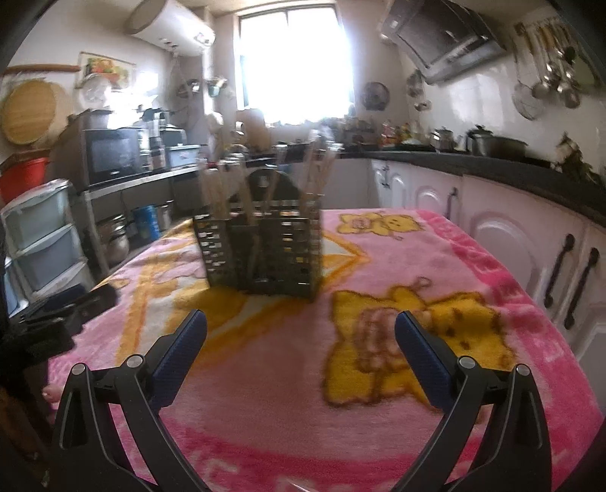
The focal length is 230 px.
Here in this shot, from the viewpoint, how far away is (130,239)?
1057 millimetres

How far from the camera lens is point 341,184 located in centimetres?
166.4

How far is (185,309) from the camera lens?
27.3 cm

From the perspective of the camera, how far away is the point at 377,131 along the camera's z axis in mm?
1861

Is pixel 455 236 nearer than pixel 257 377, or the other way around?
pixel 257 377

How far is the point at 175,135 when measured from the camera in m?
1.46

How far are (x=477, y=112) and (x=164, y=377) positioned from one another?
4.947ft

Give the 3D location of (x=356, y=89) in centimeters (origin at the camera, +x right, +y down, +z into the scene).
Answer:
(53.5, -152.5, 179.2)

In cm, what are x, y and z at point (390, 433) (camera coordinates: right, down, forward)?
(6.1, 12.6, 11.1)

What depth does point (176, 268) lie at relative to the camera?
15.62 inches

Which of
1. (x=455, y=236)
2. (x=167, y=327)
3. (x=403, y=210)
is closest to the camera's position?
(x=167, y=327)

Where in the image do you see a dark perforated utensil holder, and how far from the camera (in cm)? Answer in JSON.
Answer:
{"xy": [264, 254], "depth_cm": 28.9}

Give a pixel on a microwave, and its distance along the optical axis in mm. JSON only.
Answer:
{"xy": [114, 155], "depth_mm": 754}

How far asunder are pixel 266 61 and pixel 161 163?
1.70 metres

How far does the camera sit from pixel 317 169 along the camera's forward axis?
275mm

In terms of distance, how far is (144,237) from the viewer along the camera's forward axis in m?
1.04

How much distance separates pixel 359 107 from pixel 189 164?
62.66 inches

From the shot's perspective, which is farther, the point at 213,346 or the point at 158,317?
the point at 158,317

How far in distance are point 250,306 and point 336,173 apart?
1.53m
